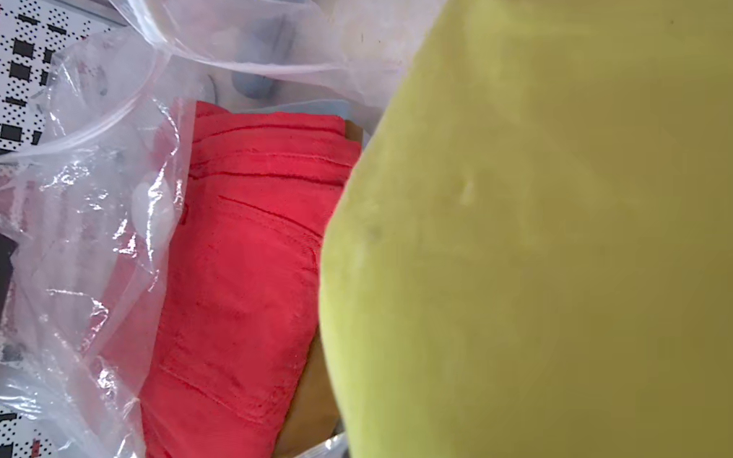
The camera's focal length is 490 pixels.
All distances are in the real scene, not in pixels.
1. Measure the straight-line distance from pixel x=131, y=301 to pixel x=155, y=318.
0.8 inches
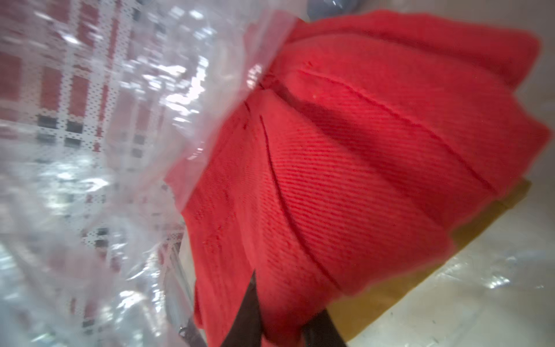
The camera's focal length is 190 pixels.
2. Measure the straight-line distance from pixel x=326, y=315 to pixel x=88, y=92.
20.9 inches
